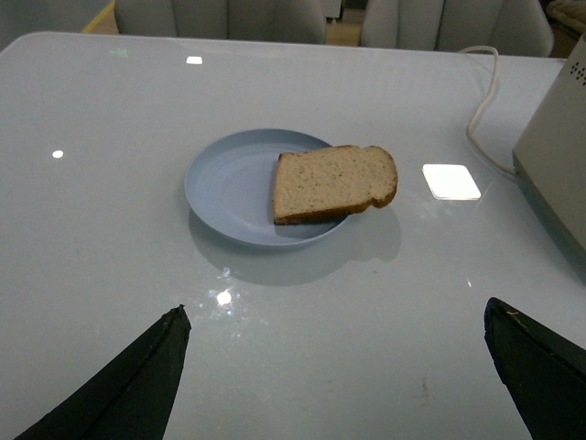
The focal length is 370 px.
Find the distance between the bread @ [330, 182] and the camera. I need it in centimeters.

40.4 centimeters

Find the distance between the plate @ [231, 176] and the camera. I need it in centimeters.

45.1 centimeters

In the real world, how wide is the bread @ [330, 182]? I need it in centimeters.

13.5 centimeters

